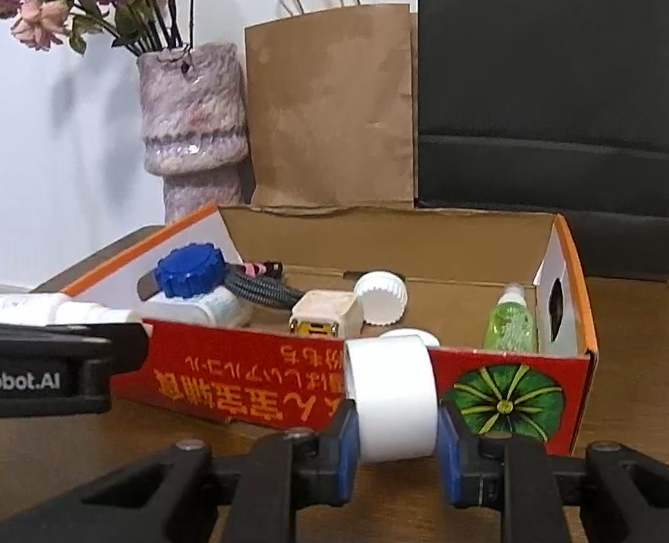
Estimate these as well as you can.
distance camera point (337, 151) Roughly 53.5 centimeters
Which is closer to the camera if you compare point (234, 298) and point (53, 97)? Point (234, 298)
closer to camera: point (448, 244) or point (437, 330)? Point (437, 330)
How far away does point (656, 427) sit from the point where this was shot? Roughly 23.8 centimeters
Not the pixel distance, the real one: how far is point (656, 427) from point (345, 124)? Roughly 41.8 centimeters
